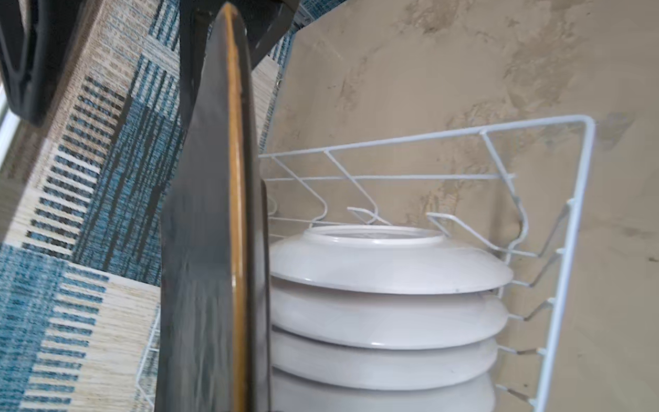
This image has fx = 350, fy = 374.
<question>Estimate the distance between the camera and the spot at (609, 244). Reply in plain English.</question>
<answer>The distance from the camera to the spot at (609, 244) is 31.1 centimetres.</answer>
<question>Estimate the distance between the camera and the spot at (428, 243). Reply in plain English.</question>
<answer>The distance from the camera to the spot at (428, 243) is 27.2 centimetres.</answer>
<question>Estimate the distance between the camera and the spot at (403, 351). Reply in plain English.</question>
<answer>The distance from the camera to the spot at (403, 351) is 21.9 centimetres.</answer>
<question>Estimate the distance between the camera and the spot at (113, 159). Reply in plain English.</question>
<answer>The distance from the camera to the spot at (113, 159) is 48.4 centimetres.</answer>
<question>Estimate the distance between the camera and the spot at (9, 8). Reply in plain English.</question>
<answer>The distance from the camera to the spot at (9, 8) is 10.3 centimetres.</answer>
